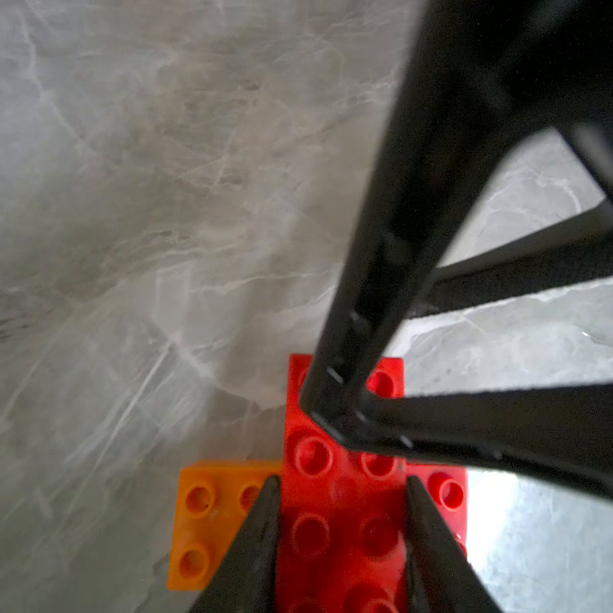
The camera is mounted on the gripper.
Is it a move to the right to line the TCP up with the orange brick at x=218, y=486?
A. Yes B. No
B

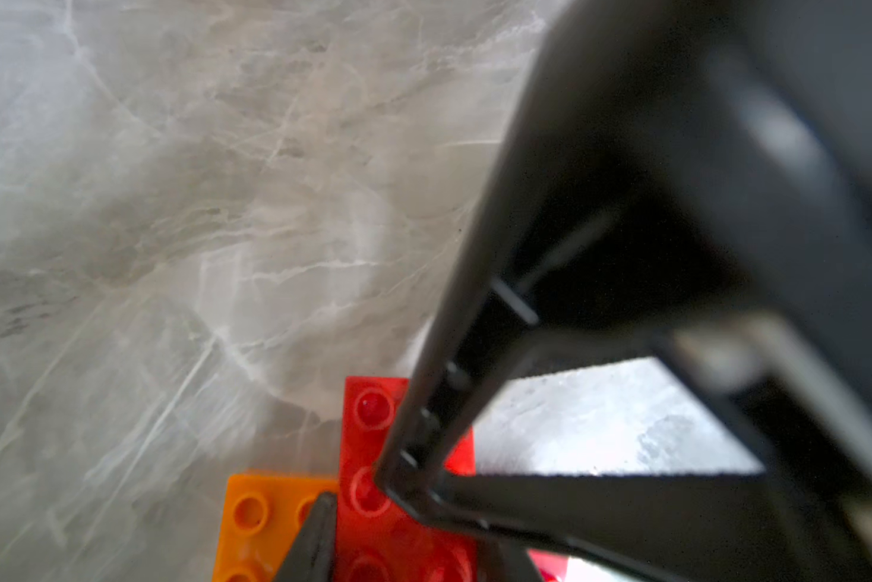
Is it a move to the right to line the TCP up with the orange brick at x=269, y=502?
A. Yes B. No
B

